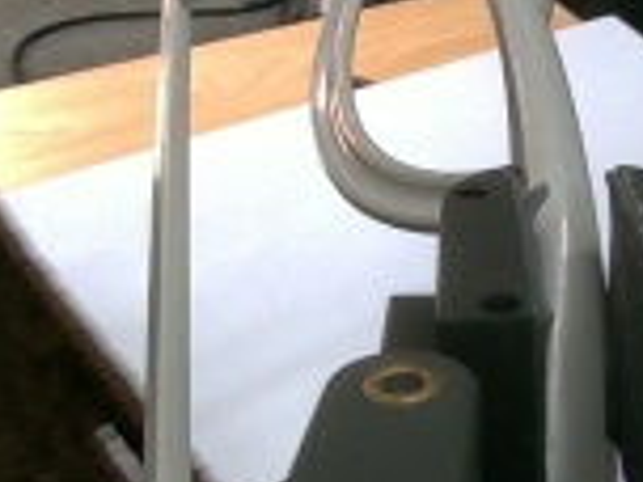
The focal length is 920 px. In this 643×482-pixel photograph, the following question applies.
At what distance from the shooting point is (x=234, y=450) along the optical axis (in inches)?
15.16

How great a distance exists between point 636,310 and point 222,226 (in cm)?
40.0

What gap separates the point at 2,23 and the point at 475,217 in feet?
5.896

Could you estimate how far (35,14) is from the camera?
1.817 meters

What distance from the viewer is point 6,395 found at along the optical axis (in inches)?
14.37

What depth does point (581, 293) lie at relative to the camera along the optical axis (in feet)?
0.343

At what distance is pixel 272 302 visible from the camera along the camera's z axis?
0.450 meters

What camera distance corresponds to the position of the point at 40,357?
12.14 inches

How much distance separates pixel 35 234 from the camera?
465 mm

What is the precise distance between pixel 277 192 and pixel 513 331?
43.0 cm

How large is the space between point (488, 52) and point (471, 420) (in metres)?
0.616

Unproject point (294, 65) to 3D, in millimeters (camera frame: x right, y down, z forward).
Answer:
(-14, -114, 633)

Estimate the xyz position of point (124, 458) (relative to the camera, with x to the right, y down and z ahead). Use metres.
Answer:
(-0.059, 0.068, 0.298)

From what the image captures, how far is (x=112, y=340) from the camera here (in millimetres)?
422

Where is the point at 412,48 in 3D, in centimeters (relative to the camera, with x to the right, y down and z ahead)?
(6.7, -13.6, 67.0)

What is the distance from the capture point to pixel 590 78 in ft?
2.162

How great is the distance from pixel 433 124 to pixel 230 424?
263 mm
